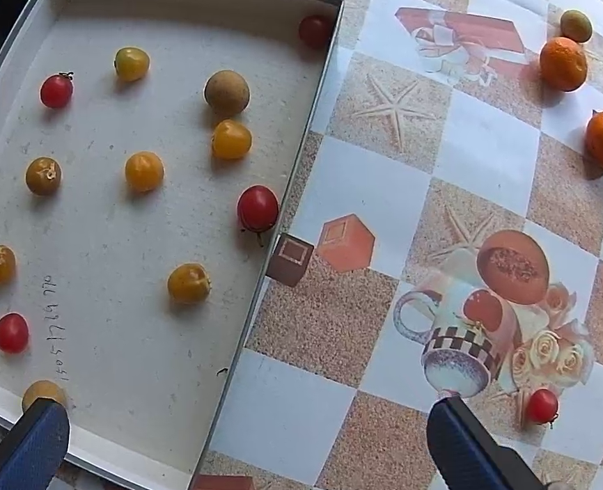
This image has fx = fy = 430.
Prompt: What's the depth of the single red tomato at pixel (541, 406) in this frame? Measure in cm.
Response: Its depth is about 21.0 cm.

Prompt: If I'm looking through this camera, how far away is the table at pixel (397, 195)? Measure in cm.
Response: The table at pixel (397, 195) sits about 23.6 cm away.

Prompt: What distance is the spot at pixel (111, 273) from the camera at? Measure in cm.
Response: About 22.1 cm.

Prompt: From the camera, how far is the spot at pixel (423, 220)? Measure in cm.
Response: It's 23.4 cm away.

